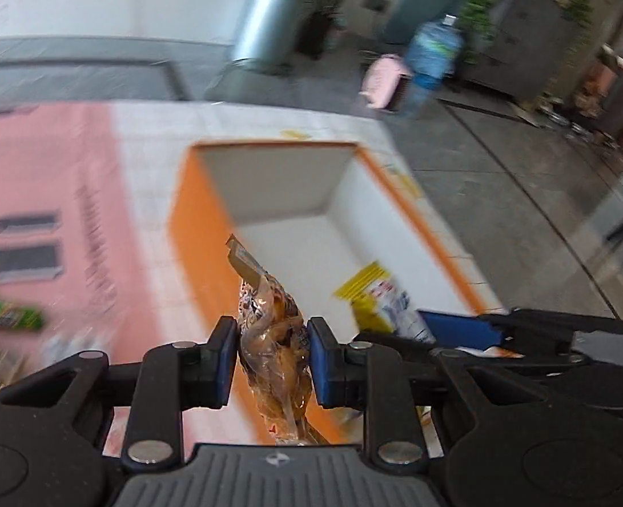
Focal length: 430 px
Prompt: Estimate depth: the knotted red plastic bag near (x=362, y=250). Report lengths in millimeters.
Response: I can't spot any knotted red plastic bag.

Prompt: Where in the image do you see a pink mat, and how far from the camera (in millimeters)?
Response: (x=7, y=187), 381 millimetres

Prompt: Which lies at the greater depth: the point at (x=433, y=90) or the point at (x=519, y=182)?
Response: The point at (x=433, y=90)

Prompt: I'd like the distance from the camera to the orange box near (x=198, y=256). Report lengths in millimeters.
Response: 376 millimetres

